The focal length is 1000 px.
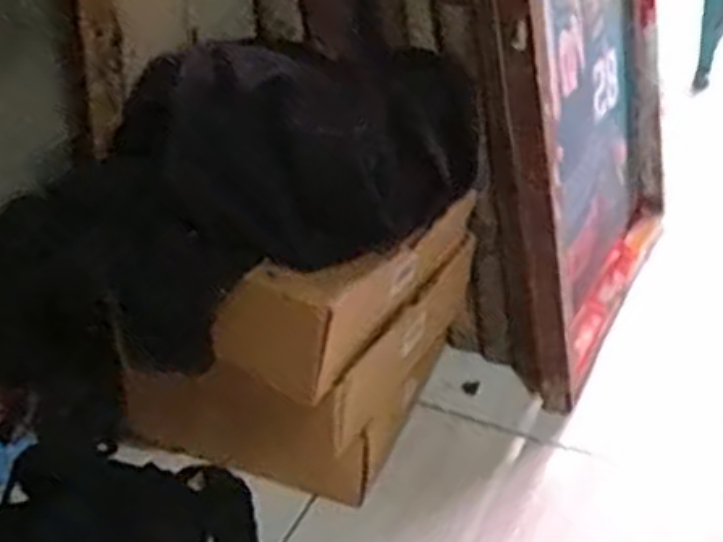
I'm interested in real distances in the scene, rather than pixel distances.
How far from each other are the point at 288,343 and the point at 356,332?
62 mm

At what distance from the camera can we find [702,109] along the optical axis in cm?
181.0

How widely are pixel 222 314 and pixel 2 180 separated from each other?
0.381 meters

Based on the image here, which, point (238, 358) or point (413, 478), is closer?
point (238, 358)

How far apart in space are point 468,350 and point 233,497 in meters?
0.317

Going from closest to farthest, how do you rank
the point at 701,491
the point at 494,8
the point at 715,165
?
1. the point at 494,8
2. the point at 701,491
3. the point at 715,165

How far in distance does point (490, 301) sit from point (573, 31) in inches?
12.45

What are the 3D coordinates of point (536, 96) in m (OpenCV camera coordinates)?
(0.166, -0.166, 0.937)

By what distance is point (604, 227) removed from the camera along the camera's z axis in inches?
49.29

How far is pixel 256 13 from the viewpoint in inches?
41.97

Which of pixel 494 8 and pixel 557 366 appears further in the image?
pixel 557 366

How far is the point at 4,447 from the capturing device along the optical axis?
3.360 feet

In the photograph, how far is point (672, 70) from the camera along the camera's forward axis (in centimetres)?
187.3

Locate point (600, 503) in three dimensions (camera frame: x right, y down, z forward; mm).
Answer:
(242, 234, 1006)

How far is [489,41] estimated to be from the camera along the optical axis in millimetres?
951

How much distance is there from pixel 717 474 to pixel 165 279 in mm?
603

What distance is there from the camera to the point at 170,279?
1.008 m

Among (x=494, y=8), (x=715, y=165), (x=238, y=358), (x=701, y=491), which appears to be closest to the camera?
(x=238, y=358)

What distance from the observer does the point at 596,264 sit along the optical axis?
1.231m

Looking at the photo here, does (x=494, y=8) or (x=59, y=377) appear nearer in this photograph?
(x=494, y=8)

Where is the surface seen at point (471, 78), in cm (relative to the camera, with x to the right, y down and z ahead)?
(11.0, -19.3, 98.9)

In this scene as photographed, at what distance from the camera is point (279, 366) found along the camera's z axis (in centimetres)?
83.0

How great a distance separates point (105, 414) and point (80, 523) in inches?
4.92
